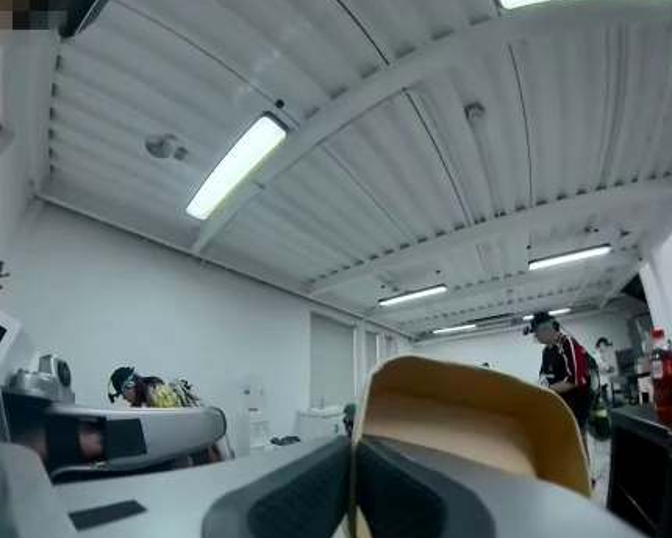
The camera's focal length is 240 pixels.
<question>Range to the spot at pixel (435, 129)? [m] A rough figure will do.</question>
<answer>1.63 meters</answer>
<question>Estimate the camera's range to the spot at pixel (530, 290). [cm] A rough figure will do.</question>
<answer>396 centimeters</answer>
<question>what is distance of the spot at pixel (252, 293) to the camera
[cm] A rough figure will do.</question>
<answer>344 centimeters</answer>
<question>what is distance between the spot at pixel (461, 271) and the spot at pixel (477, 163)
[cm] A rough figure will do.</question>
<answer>215 centimeters</answer>
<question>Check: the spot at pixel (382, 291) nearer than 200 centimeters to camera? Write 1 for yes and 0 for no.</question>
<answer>0</answer>
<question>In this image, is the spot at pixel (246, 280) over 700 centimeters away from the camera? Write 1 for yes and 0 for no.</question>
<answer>0</answer>
